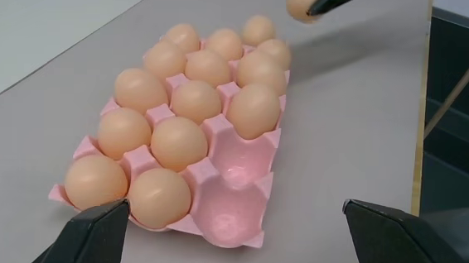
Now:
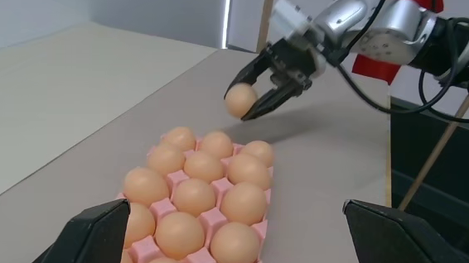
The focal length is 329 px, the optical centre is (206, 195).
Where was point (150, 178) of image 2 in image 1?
[145, 80]
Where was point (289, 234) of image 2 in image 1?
[305, 147]
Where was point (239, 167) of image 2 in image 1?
[250, 68]
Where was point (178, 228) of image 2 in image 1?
[176, 135]
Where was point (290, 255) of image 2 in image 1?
[305, 170]
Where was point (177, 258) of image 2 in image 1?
[176, 169]
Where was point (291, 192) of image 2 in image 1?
[309, 101]
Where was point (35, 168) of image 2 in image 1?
[18, 75]
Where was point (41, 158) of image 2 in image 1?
[25, 64]
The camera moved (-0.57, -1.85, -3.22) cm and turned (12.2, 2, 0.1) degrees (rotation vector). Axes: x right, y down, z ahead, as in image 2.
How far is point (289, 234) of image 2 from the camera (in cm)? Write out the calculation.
In image 1: (305, 147)
Lens distortion: small
Without the rotation = (305, 147) rotated by (-12.2, -2, -0.1) degrees = (292, 217)
Disparity in y = 217 - 234 = -17 px
Pixels from centre = 217 - 195 = 22 px
Depth = (focal length · move down - pixels from centre · move ahead) / disparity = (329 · (-1.85) - 22 · (-3.22)) / (-17) = (-608.65 - (-70.84)) / (-17) = -537.81 / (-17) = 31.6 cm
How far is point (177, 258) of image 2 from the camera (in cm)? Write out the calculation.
In image 1: (176, 169)
Lens distortion: small
Without the rotation = (176, 169) rotated by (-12.2, -2, -0.1) degrees = (164, 239)
Disparity in y = 239 - 258 = -19 px
Pixels from centre = 239 - 195 = 44 px
Depth = (focal length · move down - pixels from centre · move ahead) / disparity = (329 · (-1.85) - 44 · (-3.22)) / (-19) = (-608.65 - (-141.68)) / (-19) = -466.97 / (-19) = 24.6 cm
